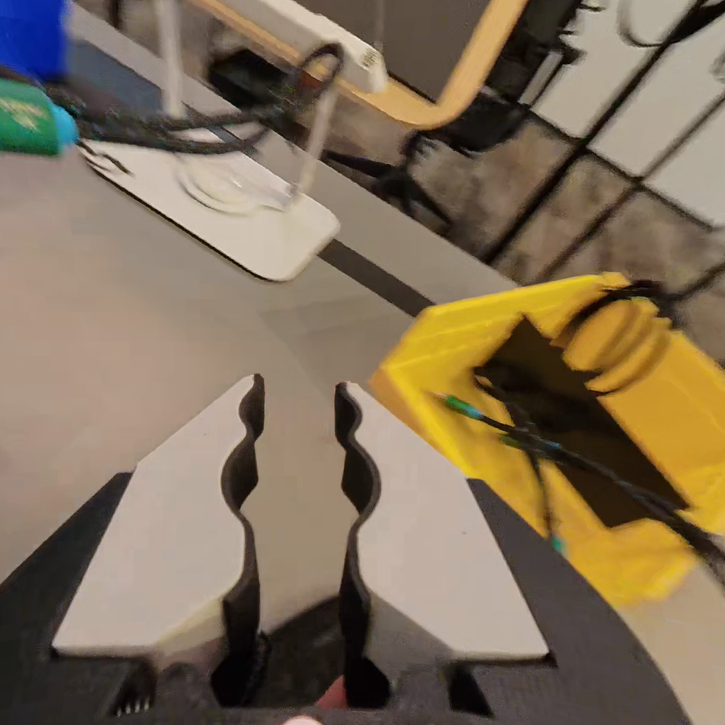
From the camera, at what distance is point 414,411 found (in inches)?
13.57

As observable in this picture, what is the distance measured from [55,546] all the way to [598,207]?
157.48 inches

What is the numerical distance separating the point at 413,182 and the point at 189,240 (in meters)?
1.812

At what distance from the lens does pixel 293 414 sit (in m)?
0.358

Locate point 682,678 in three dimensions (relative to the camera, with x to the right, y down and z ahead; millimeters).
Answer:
(243, 246, 361)

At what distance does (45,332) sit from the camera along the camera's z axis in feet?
1.002

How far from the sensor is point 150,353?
33.4cm

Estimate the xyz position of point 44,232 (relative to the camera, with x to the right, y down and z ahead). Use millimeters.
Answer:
(-258, -102, 361)

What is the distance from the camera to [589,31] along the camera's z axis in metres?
3.803

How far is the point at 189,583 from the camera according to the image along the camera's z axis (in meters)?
0.065

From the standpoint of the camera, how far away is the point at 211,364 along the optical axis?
0.353 metres

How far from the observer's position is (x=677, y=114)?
396.6 centimetres

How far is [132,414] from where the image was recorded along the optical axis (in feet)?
0.970

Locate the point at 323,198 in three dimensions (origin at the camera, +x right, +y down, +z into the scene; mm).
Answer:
(-53, -189, 587)

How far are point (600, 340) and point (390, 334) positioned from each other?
0.733 feet
